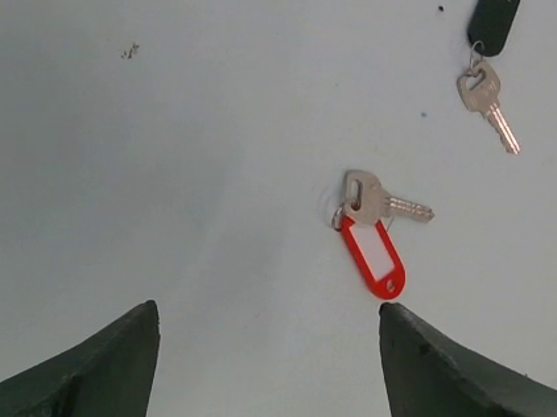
Query: If you edit the photo so the red tag located at (x=378, y=261) and the black tag located at (x=492, y=19) trade places, would the black tag located at (x=492, y=19) then be on the right or left of the red tag located at (x=378, y=261)?
Result: left
Query: Which way, left or right in the image, would the red tag located at (x=378, y=261) be shoved if the black tag located at (x=492, y=19) were pushed straight into it?
Result: left
